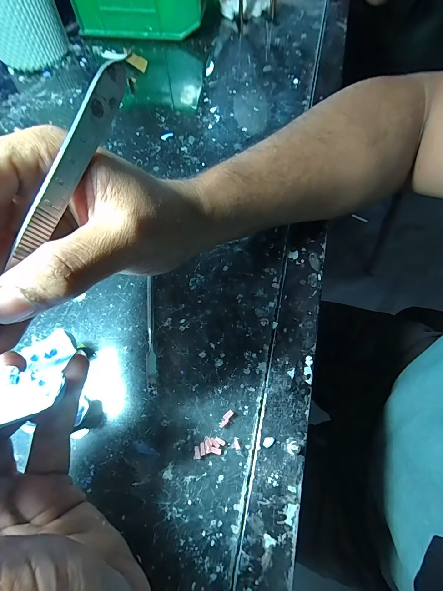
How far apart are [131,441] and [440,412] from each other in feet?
0.85

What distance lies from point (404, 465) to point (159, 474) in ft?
0.78

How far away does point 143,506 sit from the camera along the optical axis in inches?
6.48

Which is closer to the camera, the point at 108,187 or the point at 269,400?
the point at 108,187

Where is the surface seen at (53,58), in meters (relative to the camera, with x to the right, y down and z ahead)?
(-0.210, -0.293, 0.400)

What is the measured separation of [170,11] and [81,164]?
40.6cm

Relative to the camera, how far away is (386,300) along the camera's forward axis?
44.18 inches

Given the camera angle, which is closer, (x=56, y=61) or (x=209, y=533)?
(x=209, y=533)

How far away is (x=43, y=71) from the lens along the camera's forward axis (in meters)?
0.40

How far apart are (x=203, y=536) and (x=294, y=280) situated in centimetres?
19.2

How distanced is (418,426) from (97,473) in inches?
10.96

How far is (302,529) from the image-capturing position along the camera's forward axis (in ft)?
1.06

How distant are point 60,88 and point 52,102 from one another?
0.03 meters

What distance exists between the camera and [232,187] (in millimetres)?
190

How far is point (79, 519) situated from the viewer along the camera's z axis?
126 mm

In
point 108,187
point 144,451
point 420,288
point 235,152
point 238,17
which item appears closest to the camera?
point 108,187

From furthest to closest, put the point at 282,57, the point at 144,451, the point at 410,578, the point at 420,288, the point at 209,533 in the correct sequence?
the point at 420,288 > the point at 282,57 > the point at 410,578 > the point at 144,451 > the point at 209,533

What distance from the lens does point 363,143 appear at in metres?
0.23

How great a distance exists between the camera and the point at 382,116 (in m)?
0.23

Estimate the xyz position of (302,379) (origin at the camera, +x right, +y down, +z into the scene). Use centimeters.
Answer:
(5.9, 6.3, 20.2)

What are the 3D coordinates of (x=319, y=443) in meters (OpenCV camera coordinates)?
(0.143, 0.219, 0.396)

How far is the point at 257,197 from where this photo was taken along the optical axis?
200 millimetres

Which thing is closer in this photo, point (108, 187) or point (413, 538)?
point (108, 187)
